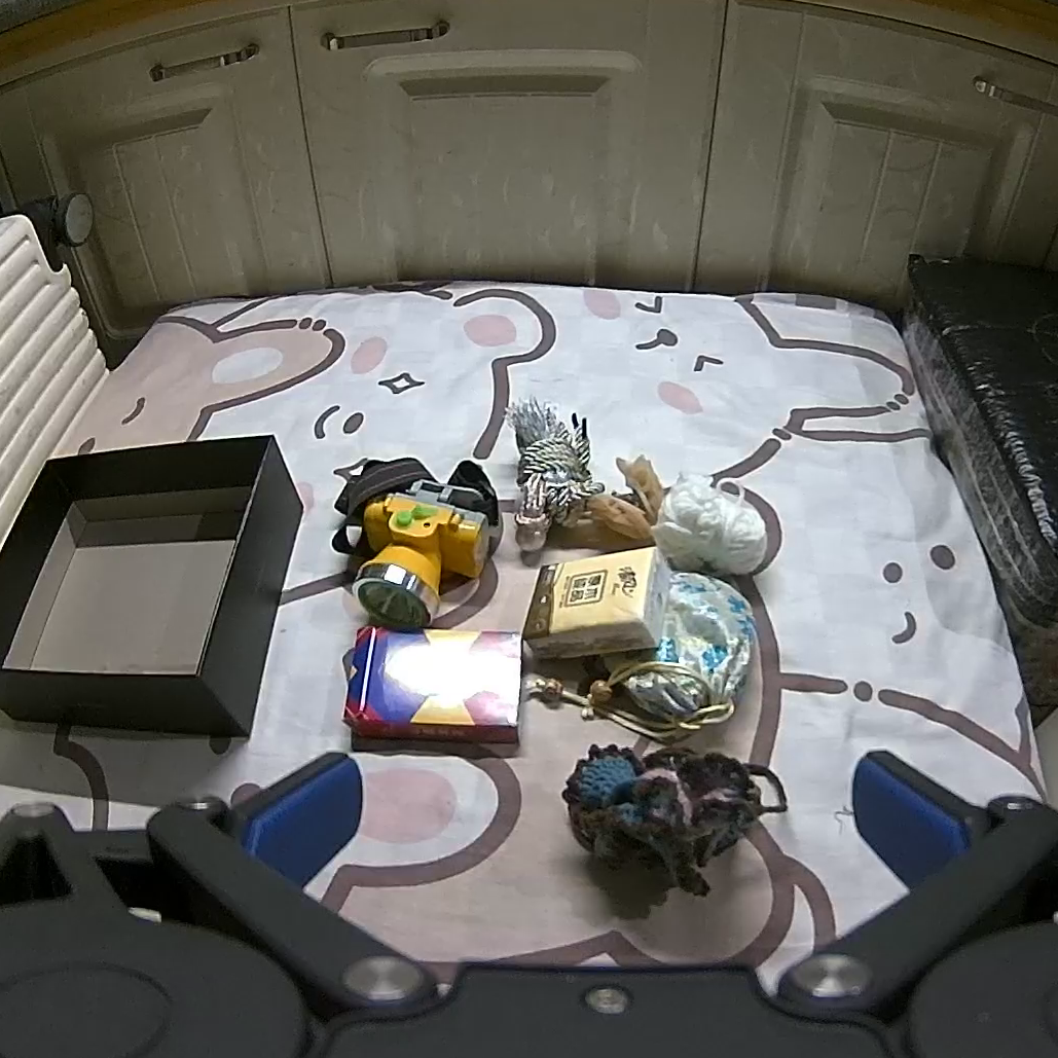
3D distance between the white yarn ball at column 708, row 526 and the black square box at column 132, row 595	38.5 centimeters
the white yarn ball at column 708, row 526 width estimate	6.4 centimeters
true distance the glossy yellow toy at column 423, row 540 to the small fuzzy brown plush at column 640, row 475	13.7 centimeters
